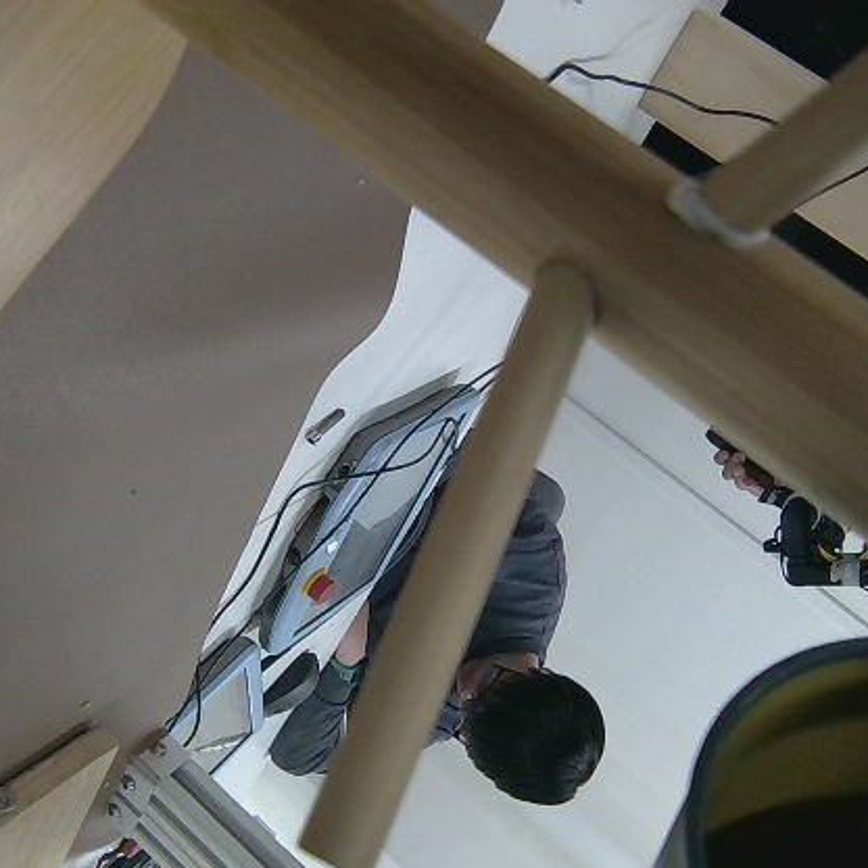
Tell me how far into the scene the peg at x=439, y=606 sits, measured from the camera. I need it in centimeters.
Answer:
Close to 11.6 centimeters.
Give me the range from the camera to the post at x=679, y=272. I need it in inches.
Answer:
Estimated at 4.8 inches.
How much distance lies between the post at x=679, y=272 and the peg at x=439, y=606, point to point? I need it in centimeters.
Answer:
It's about 5.2 centimeters.
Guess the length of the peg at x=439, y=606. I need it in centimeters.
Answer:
around 8.0 centimeters
